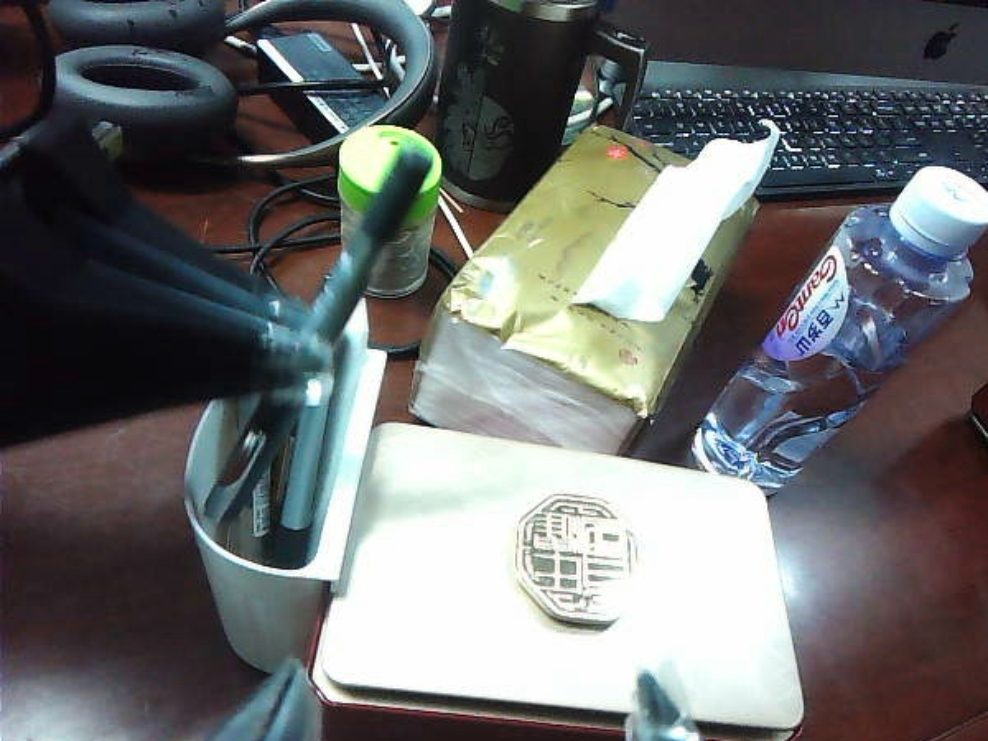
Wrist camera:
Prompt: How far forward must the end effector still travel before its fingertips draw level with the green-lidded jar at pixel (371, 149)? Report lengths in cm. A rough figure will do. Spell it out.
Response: Thirty-two centimetres.

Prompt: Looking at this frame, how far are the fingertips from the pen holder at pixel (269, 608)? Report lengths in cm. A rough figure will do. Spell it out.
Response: Sixteen centimetres.

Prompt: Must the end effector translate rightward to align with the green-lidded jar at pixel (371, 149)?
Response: Nope.

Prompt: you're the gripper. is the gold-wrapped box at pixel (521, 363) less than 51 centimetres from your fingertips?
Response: Yep.

